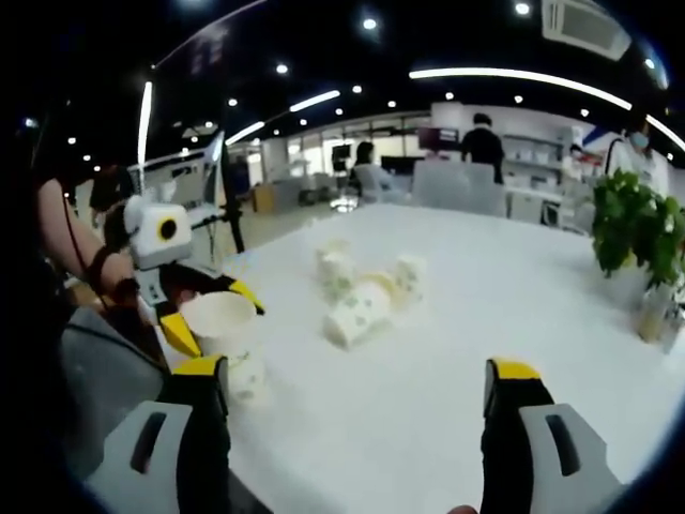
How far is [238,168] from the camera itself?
492.7cm

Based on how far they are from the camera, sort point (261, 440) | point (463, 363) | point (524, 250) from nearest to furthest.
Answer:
point (261, 440)
point (463, 363)
point (524, 250)

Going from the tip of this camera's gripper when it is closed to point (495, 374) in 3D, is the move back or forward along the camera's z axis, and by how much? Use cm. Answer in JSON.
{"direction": "back", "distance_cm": 4.8}

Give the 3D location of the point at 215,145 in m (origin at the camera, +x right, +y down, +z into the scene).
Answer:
(-0.438, -0.365, 0.554)

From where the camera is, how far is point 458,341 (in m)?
0.28

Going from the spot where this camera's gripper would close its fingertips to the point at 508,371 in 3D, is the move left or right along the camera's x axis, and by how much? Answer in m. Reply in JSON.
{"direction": "right", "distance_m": 0.060}

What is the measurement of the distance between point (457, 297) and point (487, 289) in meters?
0.08

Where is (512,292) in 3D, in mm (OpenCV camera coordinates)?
(313, 64, 368)

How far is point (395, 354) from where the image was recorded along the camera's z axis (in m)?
0.28

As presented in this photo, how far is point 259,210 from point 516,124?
20.307 ft

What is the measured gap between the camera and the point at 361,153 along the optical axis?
2.32 metres

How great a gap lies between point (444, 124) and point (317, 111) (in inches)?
127.13

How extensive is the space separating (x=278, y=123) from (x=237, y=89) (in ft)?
6.94

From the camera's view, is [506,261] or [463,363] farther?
[506,261]

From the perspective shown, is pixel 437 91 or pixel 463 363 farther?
pixel 437 91

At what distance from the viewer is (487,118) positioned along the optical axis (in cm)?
177.0

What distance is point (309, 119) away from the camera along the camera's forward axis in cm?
514.3

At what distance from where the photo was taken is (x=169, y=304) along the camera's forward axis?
0.15 meters

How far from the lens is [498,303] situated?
0.34 m

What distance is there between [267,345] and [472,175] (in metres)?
1.13

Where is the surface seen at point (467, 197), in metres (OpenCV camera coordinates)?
(0.566, -0.314, 1.008)

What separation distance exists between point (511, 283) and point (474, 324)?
18.3cm

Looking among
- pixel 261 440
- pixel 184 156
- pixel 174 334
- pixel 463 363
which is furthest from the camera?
pixel 184 156

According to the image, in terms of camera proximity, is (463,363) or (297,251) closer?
(463,363)

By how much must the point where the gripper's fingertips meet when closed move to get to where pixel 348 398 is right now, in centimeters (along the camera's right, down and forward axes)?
(-1.7, 9.8, 9.0)

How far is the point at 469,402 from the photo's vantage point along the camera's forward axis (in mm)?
191

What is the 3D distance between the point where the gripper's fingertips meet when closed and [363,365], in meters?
0.16
